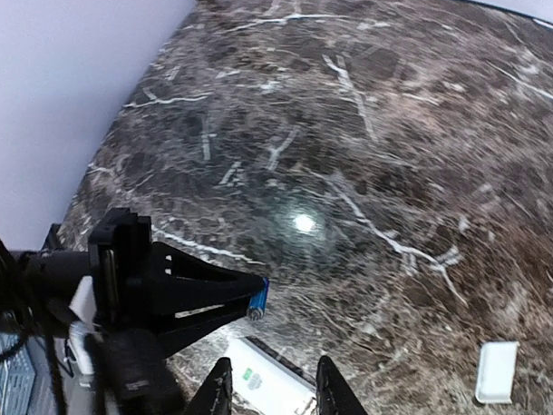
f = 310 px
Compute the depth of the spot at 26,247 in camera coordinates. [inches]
Approx. 24.2 in
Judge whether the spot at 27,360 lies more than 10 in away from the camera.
Yes
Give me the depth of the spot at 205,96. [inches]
Approx. 19.6 in
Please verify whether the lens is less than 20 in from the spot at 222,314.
Yes
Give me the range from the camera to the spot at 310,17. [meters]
Approx. 0.452 m
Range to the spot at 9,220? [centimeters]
Approx. 55.5 cm
